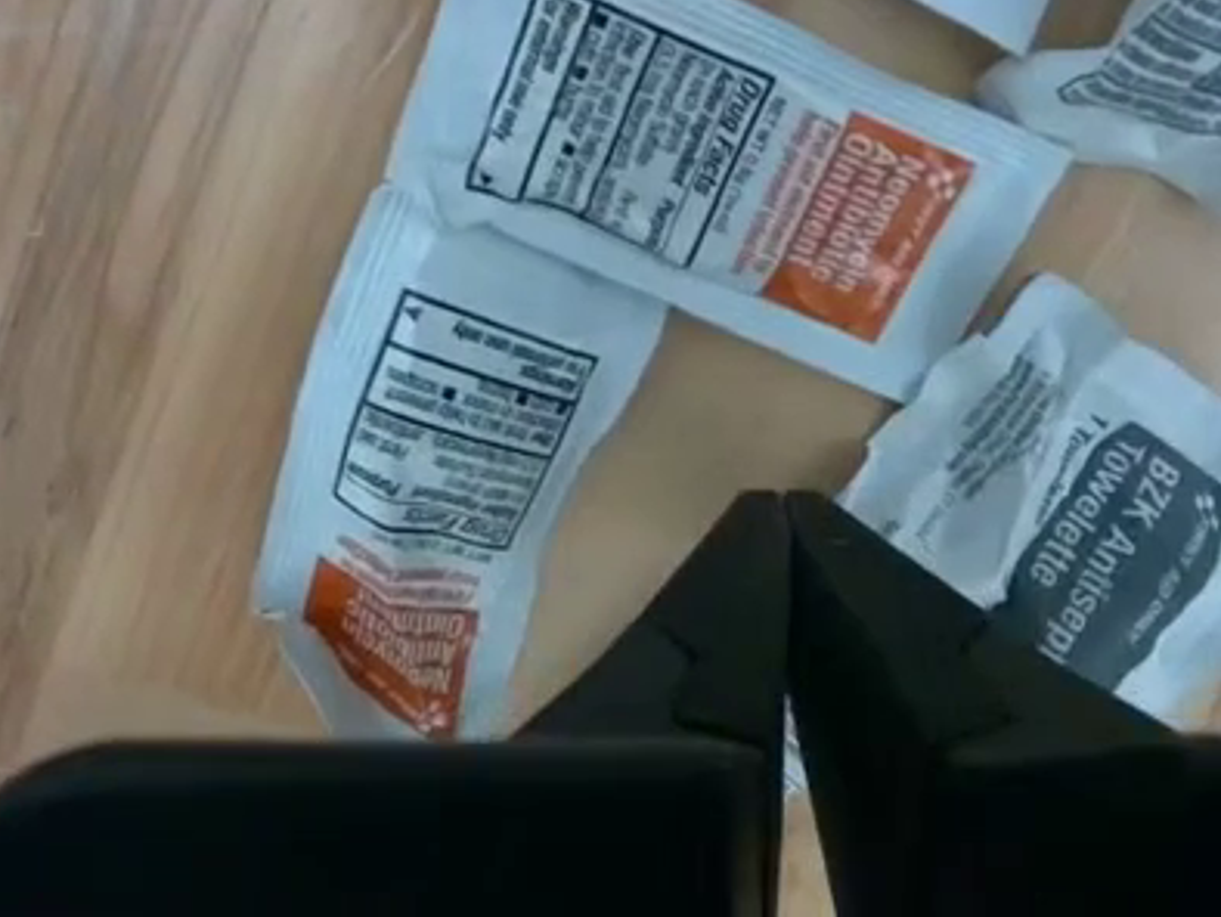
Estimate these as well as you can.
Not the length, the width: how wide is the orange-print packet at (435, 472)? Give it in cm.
2.8 centimeters
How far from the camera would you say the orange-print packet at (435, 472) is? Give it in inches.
4.0 inches
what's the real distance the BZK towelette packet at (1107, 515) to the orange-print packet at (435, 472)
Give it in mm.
78 millimeters
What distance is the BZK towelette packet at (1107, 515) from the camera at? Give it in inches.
4.7 inches
